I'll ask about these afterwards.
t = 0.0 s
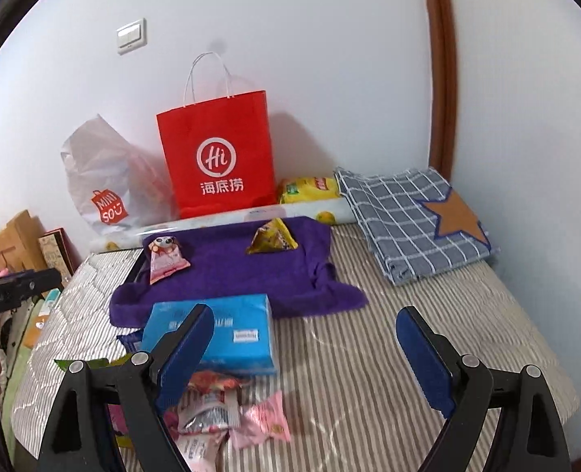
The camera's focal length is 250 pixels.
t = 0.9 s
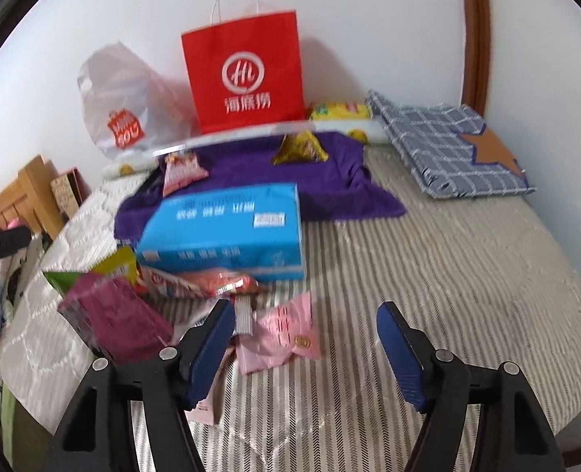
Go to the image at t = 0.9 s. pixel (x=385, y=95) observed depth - 52.7 cm
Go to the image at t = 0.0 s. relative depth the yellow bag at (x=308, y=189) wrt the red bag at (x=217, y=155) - 8.9 cm
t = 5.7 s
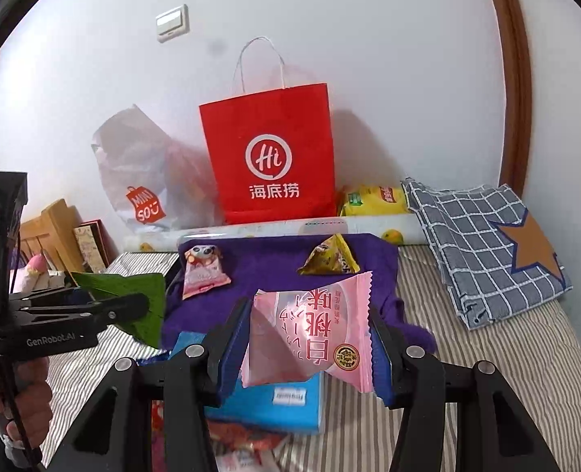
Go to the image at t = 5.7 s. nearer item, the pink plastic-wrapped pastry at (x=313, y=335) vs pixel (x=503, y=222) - The pink plastic-wrapped pastry at (x=313, y=335)
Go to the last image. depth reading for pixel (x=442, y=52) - 35.4 cm
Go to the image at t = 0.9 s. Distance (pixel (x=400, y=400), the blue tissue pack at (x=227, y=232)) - 18.8 cm
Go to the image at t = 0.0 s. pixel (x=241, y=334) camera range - 23.8 cm
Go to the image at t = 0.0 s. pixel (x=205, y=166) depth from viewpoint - 48.0 cm
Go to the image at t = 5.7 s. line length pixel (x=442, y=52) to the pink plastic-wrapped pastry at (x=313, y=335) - 59.6 cm
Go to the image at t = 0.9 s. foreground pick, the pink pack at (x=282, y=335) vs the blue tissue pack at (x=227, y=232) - The pink pack
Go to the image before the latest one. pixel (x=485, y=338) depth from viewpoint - 15.4 cm
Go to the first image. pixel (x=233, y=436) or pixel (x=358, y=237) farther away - Pixel (x=358, y=237)
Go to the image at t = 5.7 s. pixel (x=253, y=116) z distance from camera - 38.0 cm
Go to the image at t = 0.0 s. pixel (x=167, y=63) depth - 44.3 cm
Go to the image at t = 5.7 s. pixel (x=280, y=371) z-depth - 10.2 cm
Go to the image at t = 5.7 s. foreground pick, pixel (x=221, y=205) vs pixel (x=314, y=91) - Pixel (x=314, y=91)
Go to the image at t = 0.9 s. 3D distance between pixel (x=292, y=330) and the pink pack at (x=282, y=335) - 0.8 cm
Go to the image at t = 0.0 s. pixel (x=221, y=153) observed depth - 46.6 cm
